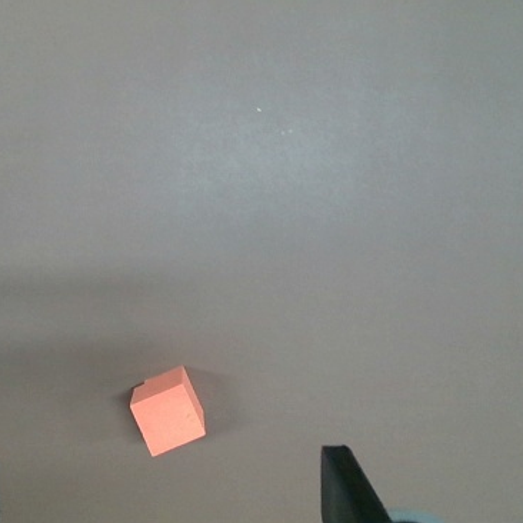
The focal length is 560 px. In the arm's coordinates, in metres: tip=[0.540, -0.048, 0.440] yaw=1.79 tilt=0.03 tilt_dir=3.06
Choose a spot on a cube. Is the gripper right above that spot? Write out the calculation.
Cube: at (166, 406)
Where the gripper would land: (178, 273)
Offset right in the picture ≈ -0.013 m
Offset up in the picture ≈ -0.128 m
Picture right, in the arm's axes = (cos(yaw), sin(yaw)) = (cos(1.79), sin(1.79)) = (-0.217, 0.976)
Picture up, in the arm's axes = (-sin(yaw), cos(yaw)) = (-0.976, -0.217)
Move = offset right · picture right + offset up · picture up = -0.013 · (-0.217, 0.976) + (-0.128) · (-0.976, -0.217) = (0.128, 0.015) m
New position = tip + move = (0.540, -0.048) + (0.128, 0.015) = (0.668, -0.033) m
Length of the move = √(0.128² + 0.015²) = 0.129 m
Lined up (within 0.02 m)? 0.129 ≥ 0.02, so no
